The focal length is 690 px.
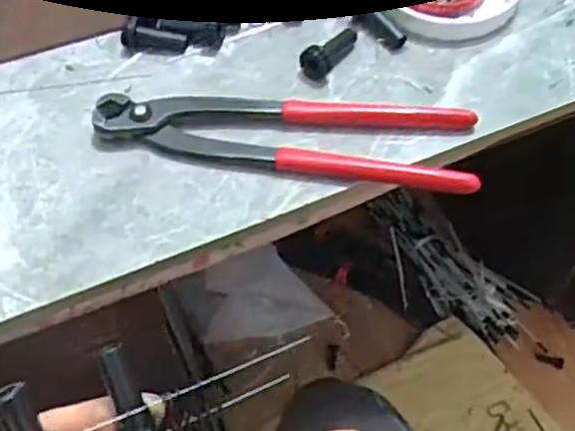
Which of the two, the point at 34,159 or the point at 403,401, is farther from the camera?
the point at 403,401

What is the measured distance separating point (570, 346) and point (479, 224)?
0.797ft

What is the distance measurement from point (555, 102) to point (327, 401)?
293 millimetres

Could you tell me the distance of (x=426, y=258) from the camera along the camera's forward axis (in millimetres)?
1173

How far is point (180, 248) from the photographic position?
33.6cm

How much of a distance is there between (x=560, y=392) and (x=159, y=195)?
0.920m

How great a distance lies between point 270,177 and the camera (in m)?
0.357

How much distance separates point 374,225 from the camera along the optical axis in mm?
1223

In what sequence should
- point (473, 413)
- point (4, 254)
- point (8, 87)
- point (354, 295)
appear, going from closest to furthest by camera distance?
point (4, 254)
point (8, 87)
point (473, 413)
point (354, 295)

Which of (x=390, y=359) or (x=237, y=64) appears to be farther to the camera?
(x=390, y=359)

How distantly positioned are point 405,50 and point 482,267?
0.786 meters

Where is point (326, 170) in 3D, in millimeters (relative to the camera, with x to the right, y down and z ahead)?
(20, -23, 354)

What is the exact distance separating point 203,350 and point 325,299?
0.228 m

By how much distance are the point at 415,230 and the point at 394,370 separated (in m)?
0.248

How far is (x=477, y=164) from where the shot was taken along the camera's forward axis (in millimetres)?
1123

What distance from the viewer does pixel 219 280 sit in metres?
1.088

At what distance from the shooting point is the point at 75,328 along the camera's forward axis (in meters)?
0.463

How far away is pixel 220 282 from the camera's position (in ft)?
3.575

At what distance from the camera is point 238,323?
1.115m

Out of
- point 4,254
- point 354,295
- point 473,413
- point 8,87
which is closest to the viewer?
point 4,254

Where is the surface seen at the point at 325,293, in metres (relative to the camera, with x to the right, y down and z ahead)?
(0.066, 0.134, 1.186)

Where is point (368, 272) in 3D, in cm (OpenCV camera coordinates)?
(14.1, 9.9, 119.8)

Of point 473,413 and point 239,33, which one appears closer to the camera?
point 239,33
